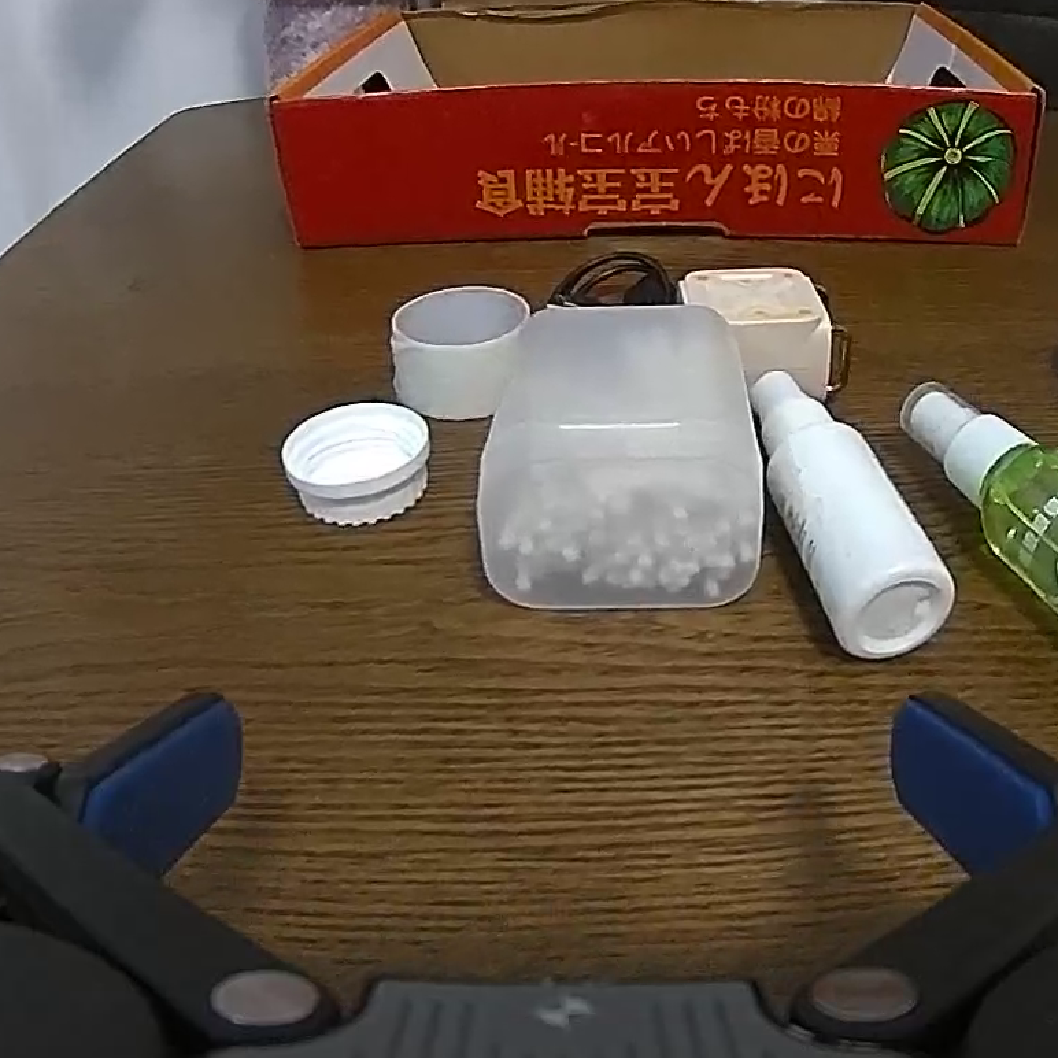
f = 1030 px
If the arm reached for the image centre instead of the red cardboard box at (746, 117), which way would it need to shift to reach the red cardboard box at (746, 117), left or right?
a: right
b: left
a
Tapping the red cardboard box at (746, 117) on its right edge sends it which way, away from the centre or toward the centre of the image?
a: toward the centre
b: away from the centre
a
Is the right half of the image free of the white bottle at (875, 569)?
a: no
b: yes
a
